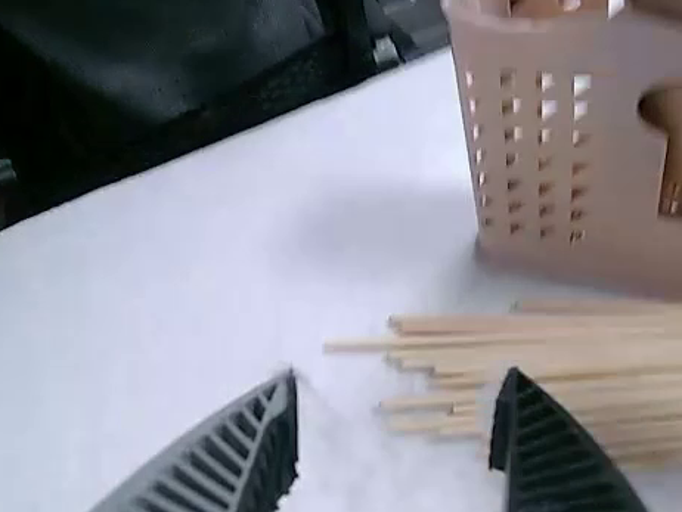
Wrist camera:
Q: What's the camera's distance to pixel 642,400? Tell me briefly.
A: Roughly 29.3 cm from the viewpoint.
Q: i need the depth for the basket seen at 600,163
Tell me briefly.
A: Around 28.8 cm.
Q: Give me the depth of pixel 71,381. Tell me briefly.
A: The camera is 36.0 cm from pixel 71,381.
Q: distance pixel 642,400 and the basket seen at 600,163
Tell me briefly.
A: ~10.3 cm
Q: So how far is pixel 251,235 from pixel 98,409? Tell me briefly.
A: 13.2 cm
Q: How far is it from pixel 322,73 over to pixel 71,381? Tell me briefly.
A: The distance is about 43.2 cm.
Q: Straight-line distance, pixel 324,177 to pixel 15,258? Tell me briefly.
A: Looks like 21.1 cm.
